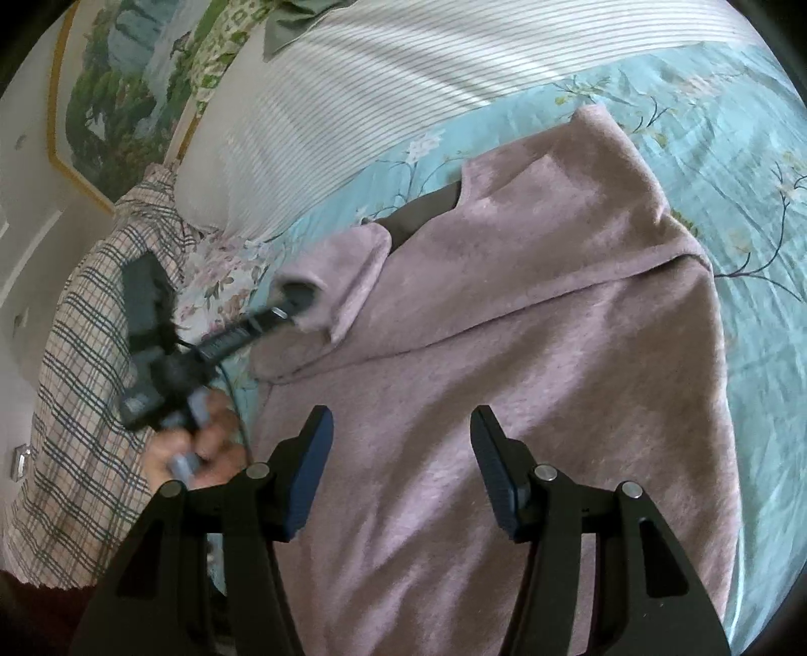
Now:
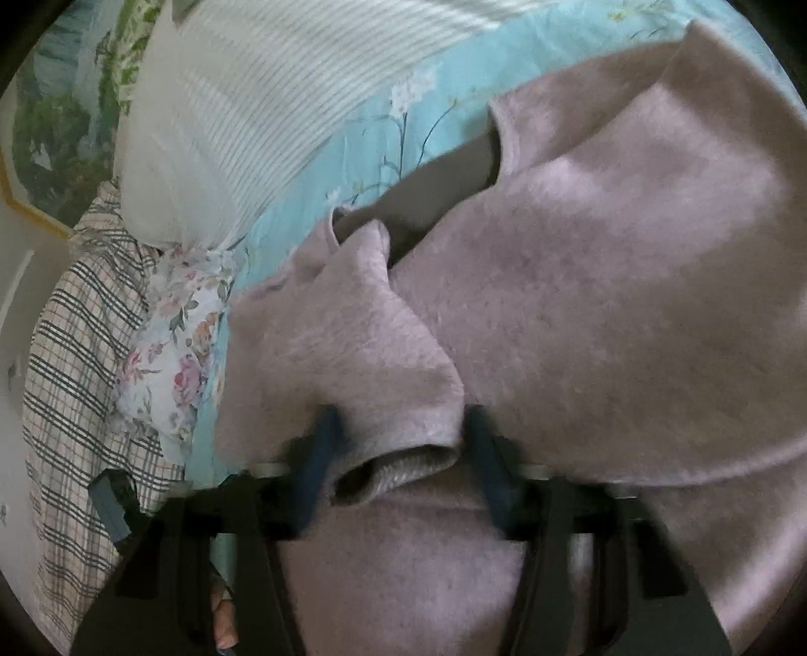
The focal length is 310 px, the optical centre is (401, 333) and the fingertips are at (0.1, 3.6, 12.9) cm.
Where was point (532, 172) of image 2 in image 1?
[470, 204]
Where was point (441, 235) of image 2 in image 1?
[420, 234]
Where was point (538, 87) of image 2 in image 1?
[491, 155]
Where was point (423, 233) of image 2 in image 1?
[412, 234]
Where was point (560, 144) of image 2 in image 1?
[491, 189]
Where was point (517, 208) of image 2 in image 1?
[457, 220]
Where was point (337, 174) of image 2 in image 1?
[365, 196]
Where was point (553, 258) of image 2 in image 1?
[471, 244]
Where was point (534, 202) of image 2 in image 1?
[465, 217]
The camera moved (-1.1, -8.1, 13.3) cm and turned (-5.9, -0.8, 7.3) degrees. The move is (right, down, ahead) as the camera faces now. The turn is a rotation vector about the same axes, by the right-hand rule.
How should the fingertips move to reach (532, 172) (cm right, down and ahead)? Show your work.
Same point in image 1: (470, 204)
Lens distortion: too large to triangulate
Estimated depth ≈ 12.3 cm
Right of the camera ≈ 6.2 cm
Down from the camera ≈ -7.6 cm
Offset = (right, down, depth) - fingertips = (6.2, -7.6, 12.3) - (0.1, 3.6, 12.9) = (6.1, -11.2, -0.6) cm
If I closed now, would that point be between the fingertips? no
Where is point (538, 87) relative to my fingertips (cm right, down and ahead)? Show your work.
Same point in image 1: (491, 155)
Lens distortion: too large to triangulate
Estimated depth ≈ 13.0 cm
Right of the camera ≈ 8.4 cm
Down from the camera ≈ -15.1 cm
Offset = (right, down, depth) - fingertips = (8.4, -15.1, 13.0) - (0.1, 3.6, 12.9) = (8.3, -18.7, 0.1) cm
If I closed now, would that point be between the fingertips? no
